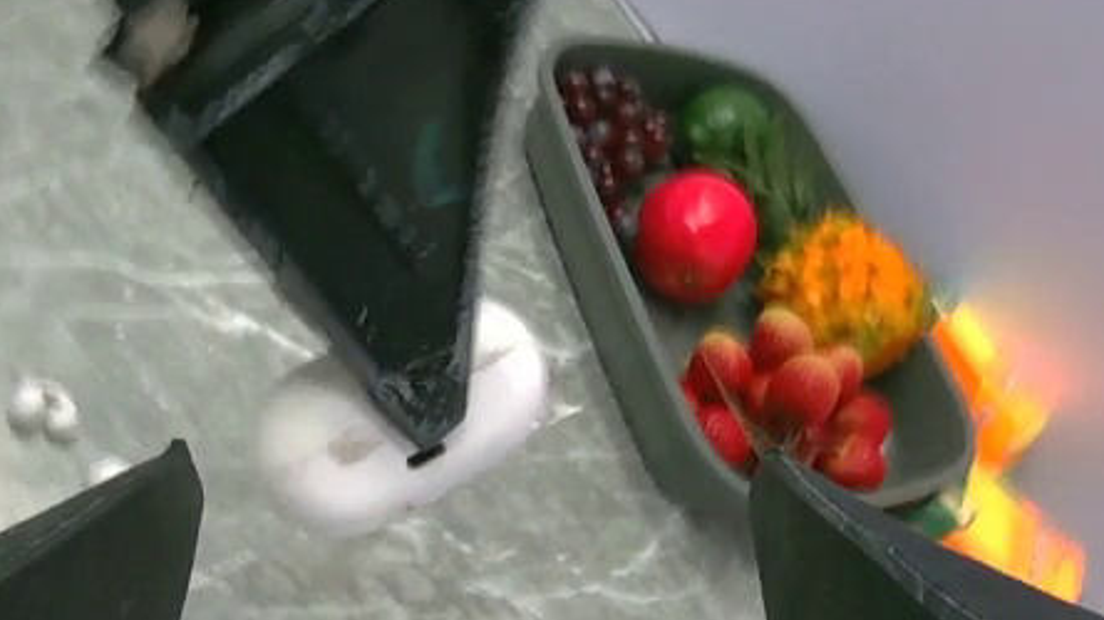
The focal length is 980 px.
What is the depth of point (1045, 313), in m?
0.679
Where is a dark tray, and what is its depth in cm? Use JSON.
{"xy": [643, 338], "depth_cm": 54.0}
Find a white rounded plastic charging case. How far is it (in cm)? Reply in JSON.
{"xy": [333, 462], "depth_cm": 20.0}
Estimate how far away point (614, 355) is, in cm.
58.2
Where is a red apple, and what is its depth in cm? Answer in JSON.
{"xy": [693, 251], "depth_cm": 60.3}
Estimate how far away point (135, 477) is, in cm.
13.0
